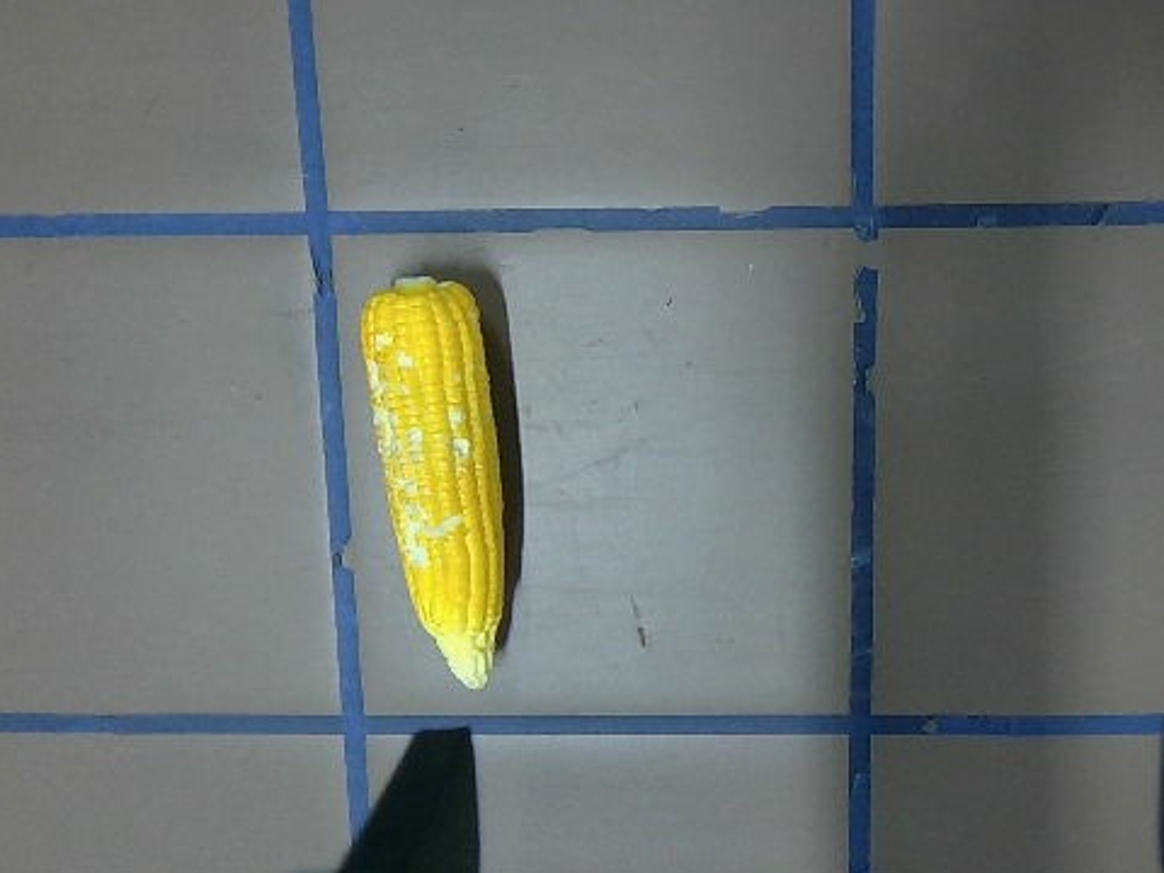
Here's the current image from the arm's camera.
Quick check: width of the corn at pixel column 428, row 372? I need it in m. 0.05 m
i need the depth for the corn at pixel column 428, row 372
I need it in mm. 456 mm
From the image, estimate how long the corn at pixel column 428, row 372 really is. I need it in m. 0.18 m
